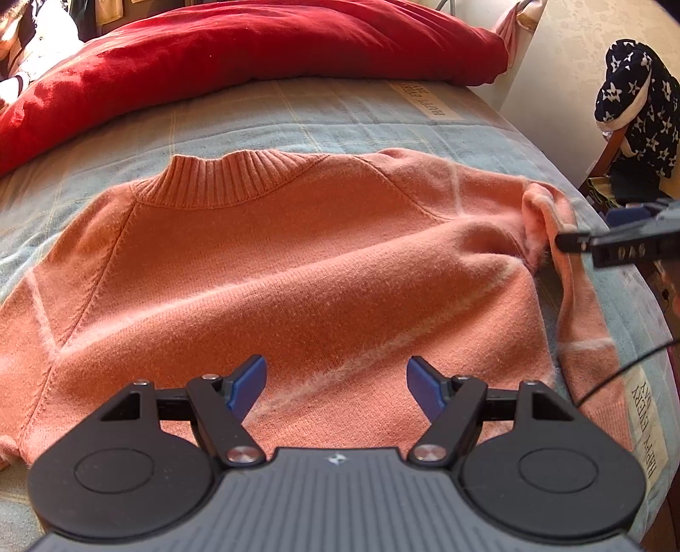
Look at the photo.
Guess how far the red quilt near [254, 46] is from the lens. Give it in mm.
349 millimetres
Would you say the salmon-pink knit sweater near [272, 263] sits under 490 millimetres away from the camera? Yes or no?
Yes
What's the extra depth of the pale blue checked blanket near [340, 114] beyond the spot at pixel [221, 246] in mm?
152 millimetres
